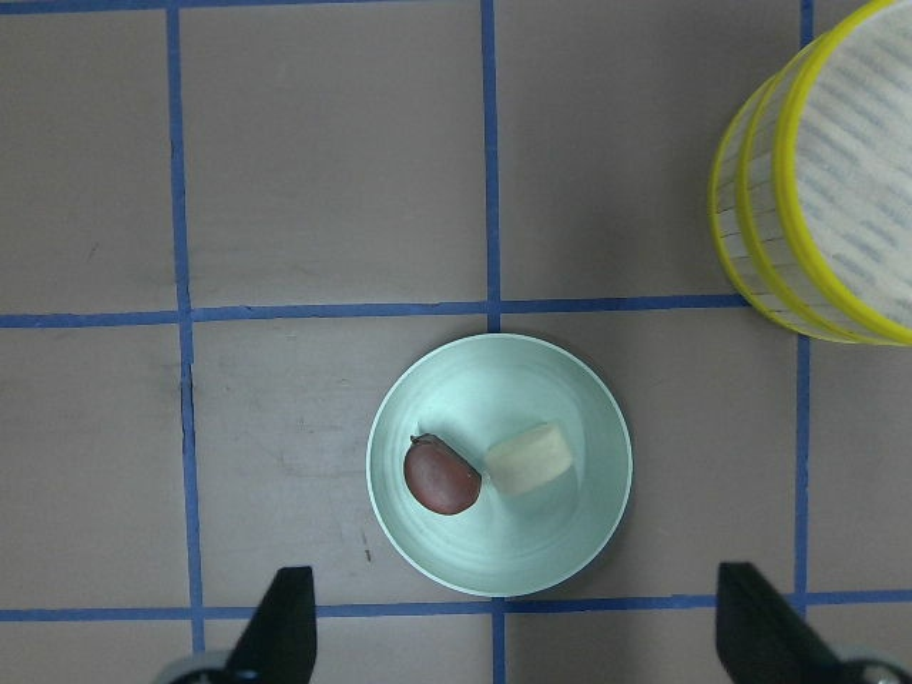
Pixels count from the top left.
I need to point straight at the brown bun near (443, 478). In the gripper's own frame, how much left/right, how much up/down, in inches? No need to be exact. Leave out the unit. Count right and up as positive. -1, -3
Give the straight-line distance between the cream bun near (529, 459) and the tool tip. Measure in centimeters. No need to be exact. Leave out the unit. 32
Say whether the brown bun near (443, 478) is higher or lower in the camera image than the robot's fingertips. higher
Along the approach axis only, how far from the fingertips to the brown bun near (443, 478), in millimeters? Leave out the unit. 313
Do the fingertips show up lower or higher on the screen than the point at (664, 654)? higher
